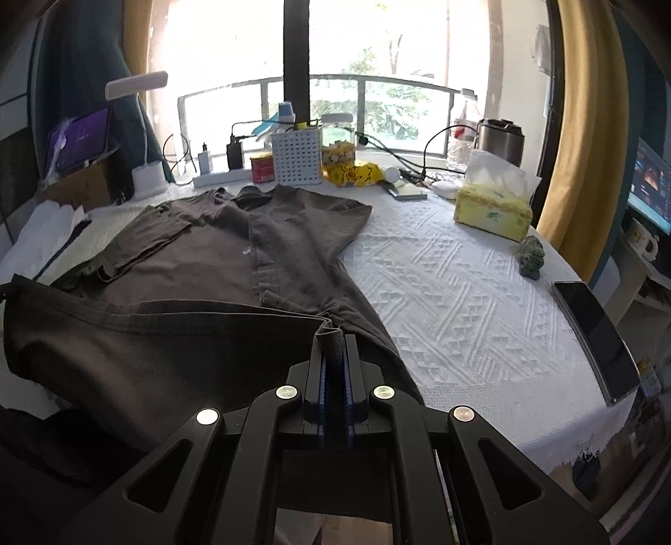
> Does the point at column 417, row 196 lie beyond 60 centimetres of the camera? Reply YES or NO.
NO
> What's the spatial distance between the point at column 302, row 146 and the point at column 154, row 309, in centimeters?
approximately 40.6 centimetres
> If I'm looking through this camera, how far away is the point at column 448, row 277, in centimeters?
approximately 25.5 centimetres
> What's the z-distance of the point at column 369, row 408 from the camera, in centimeters?
approximately 7.4 centimetres
